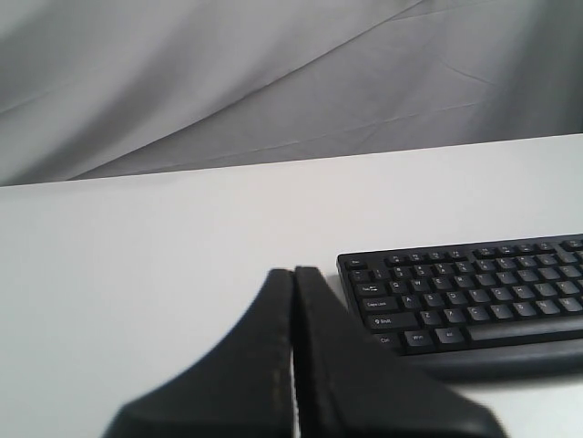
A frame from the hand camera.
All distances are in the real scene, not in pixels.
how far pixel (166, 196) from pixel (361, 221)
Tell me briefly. approx 251 mm
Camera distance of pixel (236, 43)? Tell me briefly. About 834 mm.
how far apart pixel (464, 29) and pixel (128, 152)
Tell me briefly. Straight line: 723 mm.
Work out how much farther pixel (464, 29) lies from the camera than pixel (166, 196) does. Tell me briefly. Estimated 341 mm.
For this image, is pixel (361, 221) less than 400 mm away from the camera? no
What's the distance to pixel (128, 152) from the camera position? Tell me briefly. 908 mm, roughly.
